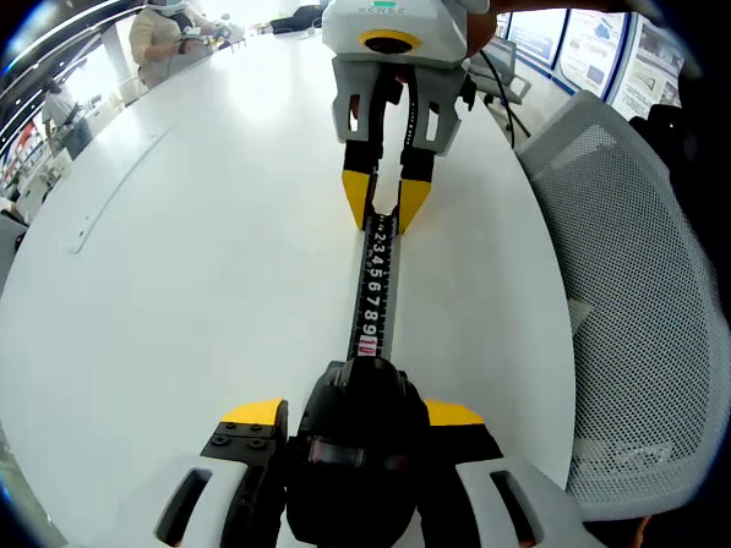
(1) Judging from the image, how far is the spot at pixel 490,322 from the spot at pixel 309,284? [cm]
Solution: Around 13.9 centimeters, point to point.
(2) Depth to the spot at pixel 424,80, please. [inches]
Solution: About 5.0 inches from the camera.
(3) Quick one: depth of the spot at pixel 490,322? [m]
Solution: Approximately 0.177 meters.
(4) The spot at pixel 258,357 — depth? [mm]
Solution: Around 156 millimeters.
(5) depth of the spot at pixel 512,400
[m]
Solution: That's 0.148 meters.
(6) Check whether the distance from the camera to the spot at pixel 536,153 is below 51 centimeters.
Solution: yes
